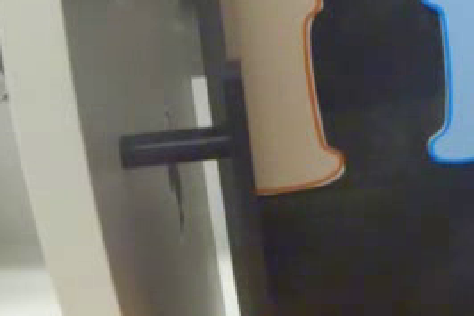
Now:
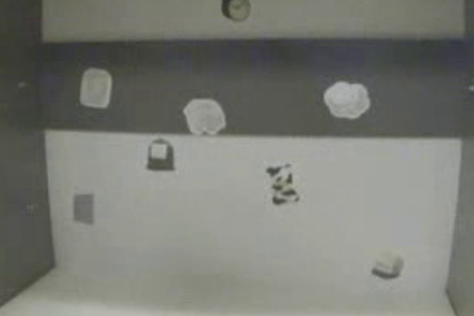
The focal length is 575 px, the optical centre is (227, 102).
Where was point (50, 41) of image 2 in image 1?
out of view
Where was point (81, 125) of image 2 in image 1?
out of view
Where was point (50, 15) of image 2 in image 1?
out of view
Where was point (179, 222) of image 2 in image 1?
out of view
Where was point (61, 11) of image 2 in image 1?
out of view
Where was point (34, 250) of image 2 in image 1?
out of view
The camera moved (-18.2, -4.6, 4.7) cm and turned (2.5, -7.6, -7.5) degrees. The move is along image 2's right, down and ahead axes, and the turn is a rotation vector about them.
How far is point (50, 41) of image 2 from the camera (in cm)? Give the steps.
In image 1: out of view, so can't triangulate
Depth by eye ≈ 72.6 cm
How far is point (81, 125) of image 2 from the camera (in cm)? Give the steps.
In image 1: out of view, so can't triangulate
Depth by eye ≈ 73.2 cm
